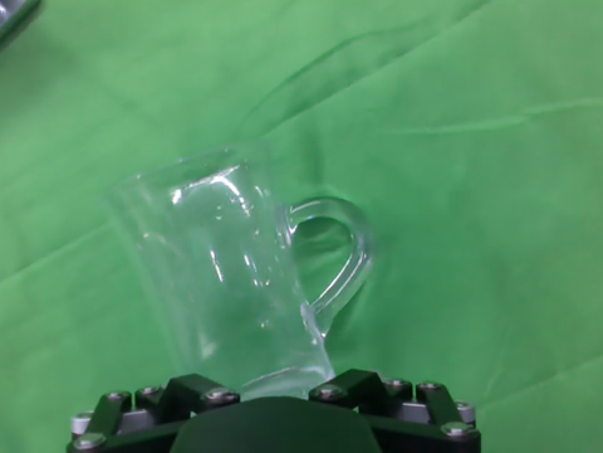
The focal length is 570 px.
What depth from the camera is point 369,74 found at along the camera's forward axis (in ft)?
0.99

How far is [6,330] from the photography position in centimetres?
34.8

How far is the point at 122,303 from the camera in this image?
333 mm

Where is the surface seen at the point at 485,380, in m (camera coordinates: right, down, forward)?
(0.093, 0.078, 0.293)

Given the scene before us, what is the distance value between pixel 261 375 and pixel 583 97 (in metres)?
0.21

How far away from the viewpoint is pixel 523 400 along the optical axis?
11.39 inches

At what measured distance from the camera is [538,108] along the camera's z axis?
28.4cm

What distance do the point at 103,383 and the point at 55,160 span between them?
13.6 centimetres

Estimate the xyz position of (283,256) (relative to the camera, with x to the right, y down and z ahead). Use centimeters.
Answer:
(-1.0, 1.6, 31.0)

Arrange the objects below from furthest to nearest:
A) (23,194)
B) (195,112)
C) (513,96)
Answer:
1. (23,194)
2. (195,112)
3. (513,96)

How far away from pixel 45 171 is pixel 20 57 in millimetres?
72

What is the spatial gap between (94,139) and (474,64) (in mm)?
217

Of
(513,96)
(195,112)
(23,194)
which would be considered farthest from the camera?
(23,194)

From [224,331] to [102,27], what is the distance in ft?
0.63

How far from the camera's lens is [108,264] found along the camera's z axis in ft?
1.10

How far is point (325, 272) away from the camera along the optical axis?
30.8cm

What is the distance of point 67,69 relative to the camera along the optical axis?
1.105 feet

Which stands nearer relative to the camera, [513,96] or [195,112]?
[513,96]

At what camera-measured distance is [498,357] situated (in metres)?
0.29

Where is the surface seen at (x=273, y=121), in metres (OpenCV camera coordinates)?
(-0.016, -0.058, 0.312)

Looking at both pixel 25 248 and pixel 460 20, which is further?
pixel 25 248

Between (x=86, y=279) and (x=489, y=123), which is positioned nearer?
(x=489, y=123)

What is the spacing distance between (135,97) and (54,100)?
0.05 m
